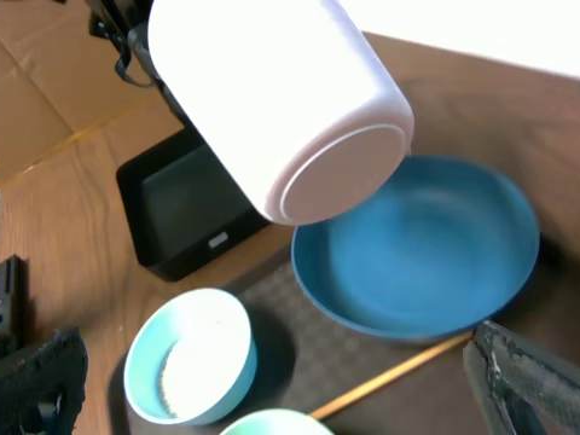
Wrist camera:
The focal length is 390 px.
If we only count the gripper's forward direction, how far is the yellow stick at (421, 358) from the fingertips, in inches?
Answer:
around 6.5 inches
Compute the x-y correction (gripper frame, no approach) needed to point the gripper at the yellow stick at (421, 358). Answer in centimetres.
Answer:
right by 11.8 centimetres, then down by 16.1 centimetres
